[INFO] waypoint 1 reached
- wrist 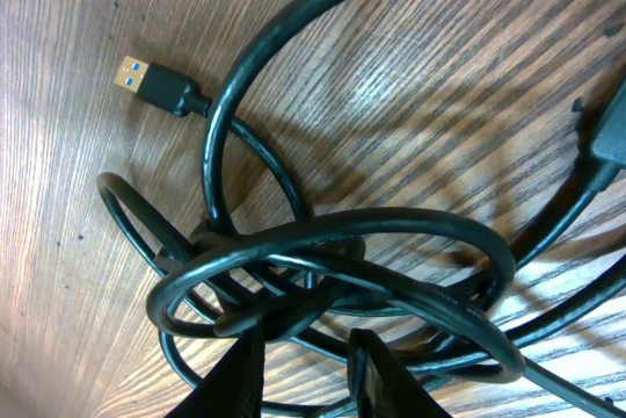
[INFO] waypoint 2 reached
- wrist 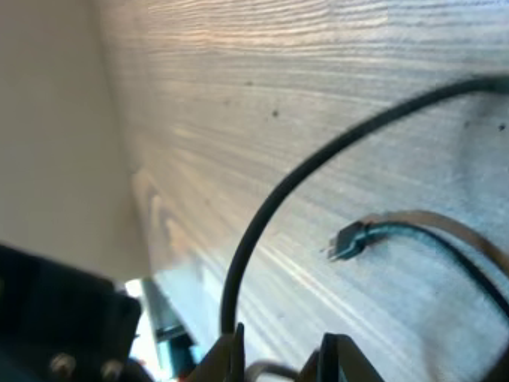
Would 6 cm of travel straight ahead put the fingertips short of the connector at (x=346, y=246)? Yes.
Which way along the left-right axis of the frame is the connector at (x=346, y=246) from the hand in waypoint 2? Right.
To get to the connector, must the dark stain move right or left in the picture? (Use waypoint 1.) Left.
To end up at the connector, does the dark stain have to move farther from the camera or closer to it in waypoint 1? Farther.
